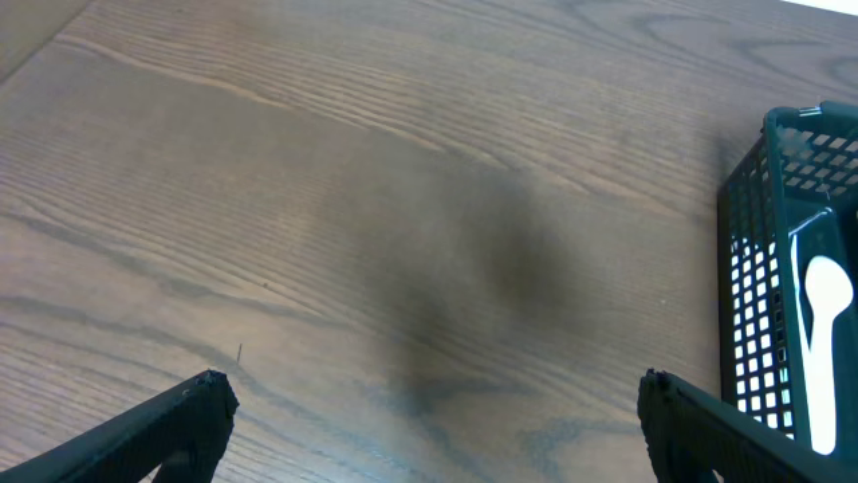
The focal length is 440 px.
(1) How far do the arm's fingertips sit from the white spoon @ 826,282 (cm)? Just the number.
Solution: 40.7
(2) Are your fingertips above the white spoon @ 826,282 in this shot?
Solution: no
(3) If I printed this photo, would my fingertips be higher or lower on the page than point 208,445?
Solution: higher
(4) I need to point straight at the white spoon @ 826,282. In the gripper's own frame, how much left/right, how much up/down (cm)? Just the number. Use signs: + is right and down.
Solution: 31.8, 11.0
